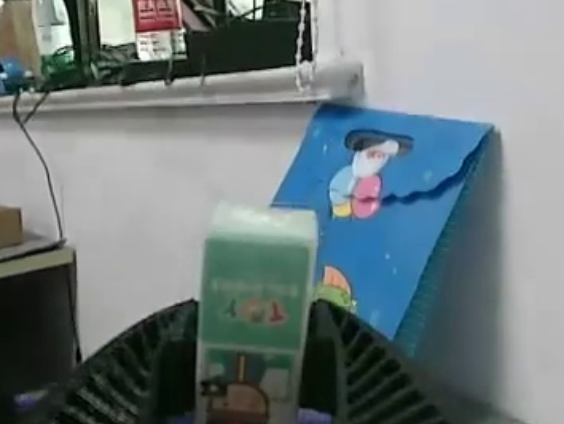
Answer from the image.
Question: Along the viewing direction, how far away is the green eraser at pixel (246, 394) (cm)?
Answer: 11.9 cm

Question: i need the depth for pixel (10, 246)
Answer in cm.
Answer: 131.2 cm

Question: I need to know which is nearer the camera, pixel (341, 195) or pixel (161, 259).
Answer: pixel (341, 195)

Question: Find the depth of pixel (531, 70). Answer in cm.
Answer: 46.2 cm

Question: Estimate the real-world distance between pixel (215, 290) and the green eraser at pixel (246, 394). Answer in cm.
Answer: 1.8 cm

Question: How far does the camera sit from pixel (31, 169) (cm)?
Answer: 135.6 cm

